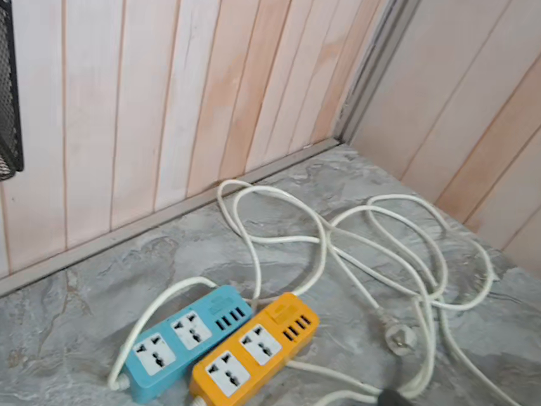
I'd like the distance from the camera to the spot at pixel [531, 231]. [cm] 83.0 cm
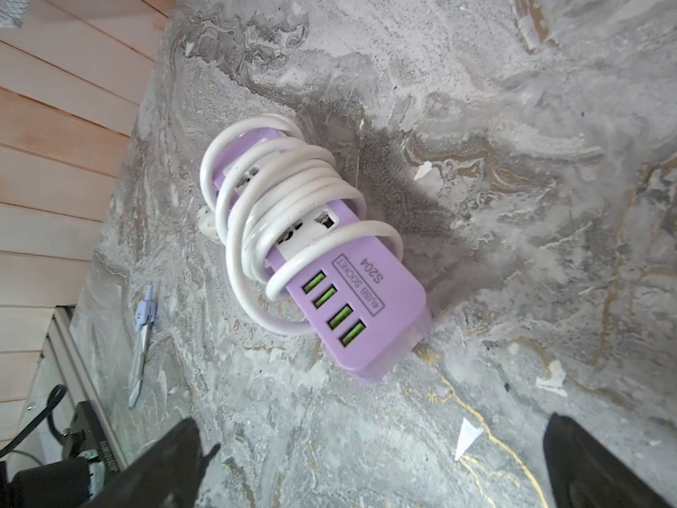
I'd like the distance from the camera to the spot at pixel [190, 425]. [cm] 9.8 cm
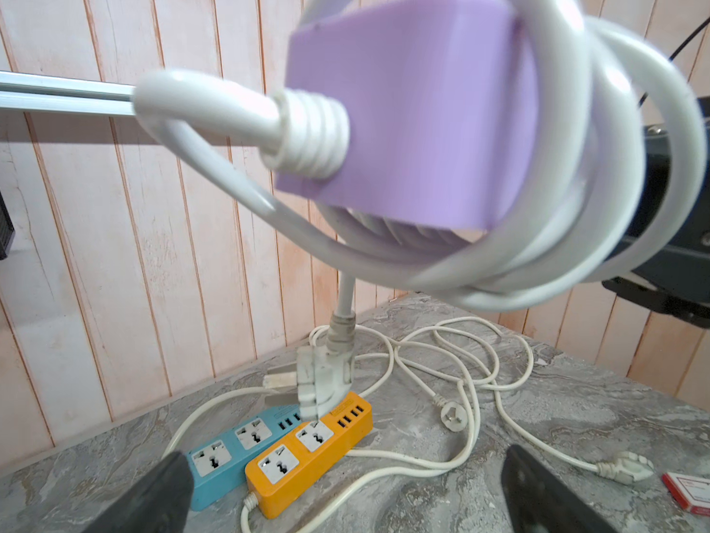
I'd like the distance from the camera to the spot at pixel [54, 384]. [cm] 39.5 cm
